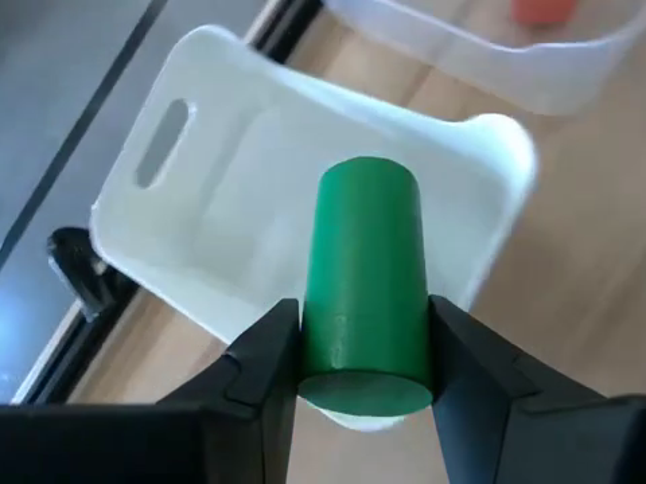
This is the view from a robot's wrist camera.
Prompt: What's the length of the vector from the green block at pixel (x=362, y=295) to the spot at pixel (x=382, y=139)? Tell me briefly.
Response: approx 19.0 cm

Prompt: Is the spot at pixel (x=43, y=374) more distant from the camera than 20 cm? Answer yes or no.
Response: yes

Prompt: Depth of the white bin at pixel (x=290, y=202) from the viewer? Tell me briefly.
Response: 28.6 cm.

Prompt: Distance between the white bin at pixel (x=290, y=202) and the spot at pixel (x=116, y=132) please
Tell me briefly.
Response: Estimated: 158.8 cm.

